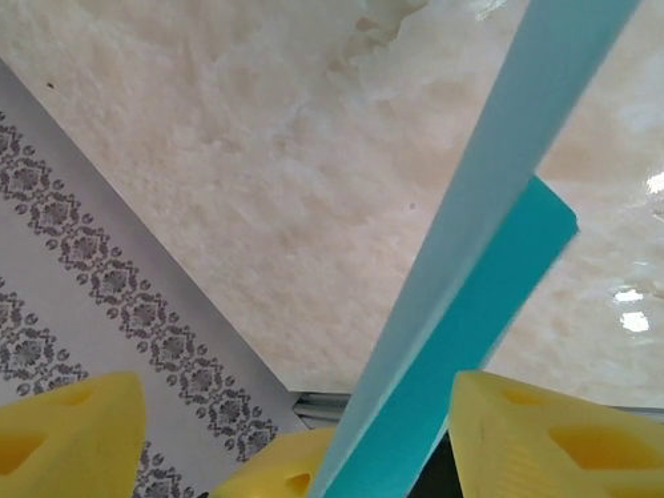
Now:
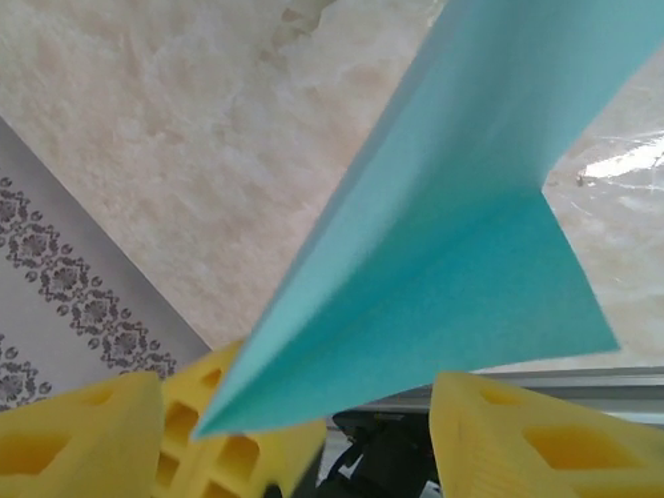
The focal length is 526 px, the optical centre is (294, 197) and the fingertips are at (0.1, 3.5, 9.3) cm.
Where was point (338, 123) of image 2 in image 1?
[413, 138]
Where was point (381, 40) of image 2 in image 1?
[468, 52]
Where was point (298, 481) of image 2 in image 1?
out of view
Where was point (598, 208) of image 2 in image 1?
out of view
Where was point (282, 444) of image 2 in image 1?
out of view
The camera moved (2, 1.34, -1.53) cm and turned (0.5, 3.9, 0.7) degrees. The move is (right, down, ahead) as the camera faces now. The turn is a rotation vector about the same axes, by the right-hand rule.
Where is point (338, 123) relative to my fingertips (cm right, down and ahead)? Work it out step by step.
Same point in image 1: (413, 138)
Lens distortion: small
Without the rotation = (413, 138) rotated by (-0.5, -3.9, -0.7) degrees = (375, 142)
Shift in x = 375 - 338 = 37 px
Pixels from centre = 375 - 294 = 81 px
Depth = (focal length * move right - pixels from centre * move ahead) / shift = (526 * 2 - 81 * (-1.53)) / 37 = (1052 - (-123.93)) / 37 = 1175.93 / 37 = 31.8 cm
Right of the camera = (x - centre x) * depth / focal length = (338 - 294) * 31.8 / 526 = 2.7 cm
Down from the camera = (y - centre y) * depth / focal length = (123 - 197) * 31.8 / 526 = -4.5 cm
Offset = (right, down, depth) - fingertips = (2.7, -4.5, 31.8) - (0.1, 3.5, 9.3) = (2.6, -8.0, 22.5) cm
Would closing now pinch that exact spot? no
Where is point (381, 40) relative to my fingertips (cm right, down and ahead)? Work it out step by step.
Same point in image 1: (468, 52)
Lens distortion: small
Without the rotation = (468, 52) rotated by (-0.5, -3.9, -0.7) degrees = (427, 58)
Shift in x = 427 - 381 = 46 px
Pixels from centre = 427 - 294 = 133 px
Depth = (focal length * move right - pixels from centre * move ahead) / shift = (526 * 2 - 133 * (-1.53)) / 46 = (1052 - (-203.49)) / 46 = 1255.49 / 46 = 27.3 cm
Right of the camera = (x - centre x) * depth / focal length = (381 - 294) * 27.3 / 526 = 4.5 cm
Down from the camera = (y - centre y) * depth / focal length = (40 - 197) * 27.3 / 526 = -8.1 cm
Offset = (right, down, depth) - fingertips = (4.5, -8.1, 27.3) - (0.1, 3.5, 9.3) = (4.4, -11.6, 18.0) cm
Would closing now pinch that exact spot? no
